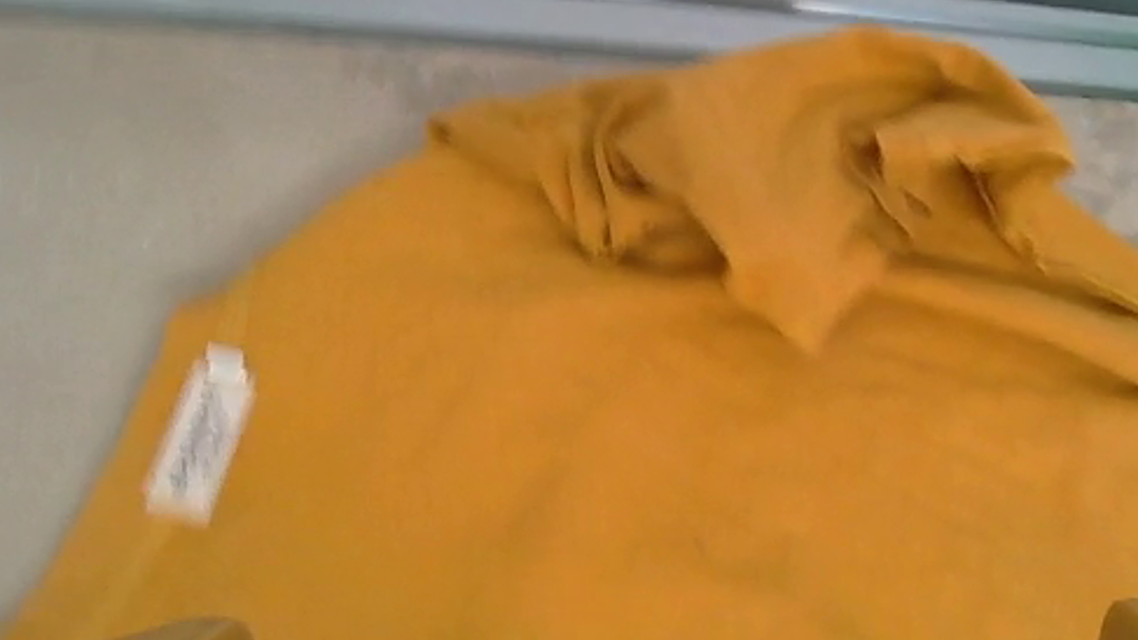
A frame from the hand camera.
Moving the cloth @ [720, 444] horizontally to reach the small white tag: right or left?
left
Is the small white tag narrow enough for the jaws at an opening of 30 millimetres? Return a boolean.
true
